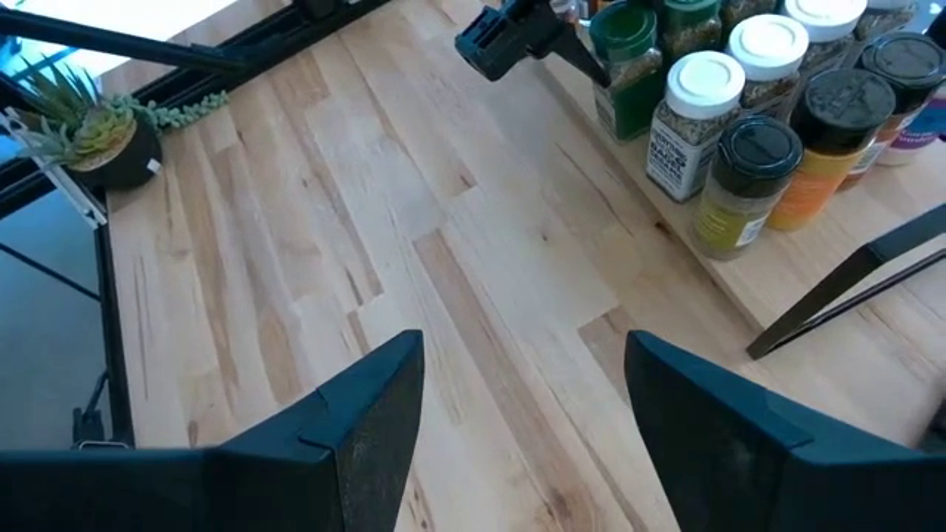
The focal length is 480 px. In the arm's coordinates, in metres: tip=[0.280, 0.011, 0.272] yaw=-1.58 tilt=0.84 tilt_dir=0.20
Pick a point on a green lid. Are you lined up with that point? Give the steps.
Green lid: at (623, 22)
Spot straight below the gripper: (583, 457)
Offset right in the picture ≈ 0.058 m
Offset up in the picture ≈ 0.269 m
Picture right, in the arm's axes = (cos(yaw), sin(yaw)) = (cos(-1.58), sin(-1.58)) = (-0.009, -1.000)
Picture up, in the arm's axes = (-sin(yaw), cos(yaw)) = (1.000, -0.009)
Move = offset right × picture right + offset up × picture up = 0.058 × (-0.009, -1.000) + 0.269 × (1.000, -0.009) = (0.268, -0.060) m
Target = tip + move = (0.280, 0.011) + (0.268, -0.060) = (0.548, -0.049) m
Length of the move = √(0.268² + (-0.060)²) = 0.275 m
Lined up (within 0.02 m)? 0.275 ≥ 0.02, so no
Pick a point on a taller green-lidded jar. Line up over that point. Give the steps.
Taller green-lidded jar: at (628, 53)
Spot straight below the gripper: (583, 457)
Offset right in the picture ≈ 0.060 m
Offset up in the picture ≈ 0.251 m
Picture right, in the arm's axes = (cos(yaw), sin(yaw)) = (cos(-1.58), sin(-1.58)) = (-0.009, -1.000)
Picture up, in the arm's axes = (-sin(yaw), cos(yaw)) = (1.000, -0.009)
Move = offset right × picture right + offset up × picture up = 0.060 × (-0.009, -1.000) + 0.251 × (1.000, -0.009) = (0.250, -0.062) m
Target = tip + move = (0.280, 0.011) + (0.250, -0.062) = (0.530, -0.051) m
Length of the move = √(0.250² + (-0.062)²) = 0.258 m
Lined up already (within 0.02 m)? 0.258 ≥ 0.02, so no
